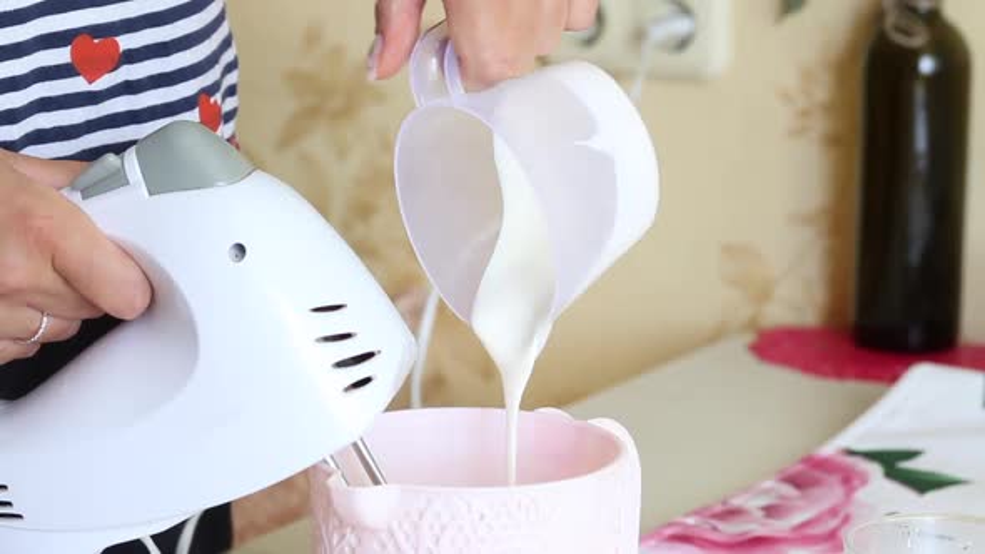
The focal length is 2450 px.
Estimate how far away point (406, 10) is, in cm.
123.0
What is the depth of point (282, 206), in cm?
104.8
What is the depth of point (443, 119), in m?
1.162
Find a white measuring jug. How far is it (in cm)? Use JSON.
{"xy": [551, 154], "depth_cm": 107.0}
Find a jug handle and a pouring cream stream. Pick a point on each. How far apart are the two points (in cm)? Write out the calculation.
Jug handle: pixel (434, 67), depth ~ 119.3 cm
Pouring cream stream: pixel (515, 292), depth ~ 112.2 cm
Gap in the image plane ~ 11.6 cm
Depth gap = 119.3 - 112.2 = 7.1 cm
Straight-line distance = sqrt(gap in the image plane**2 + depth gap**2) = sqrt(11.6**2 + 7.1**2) = 13.6 cm
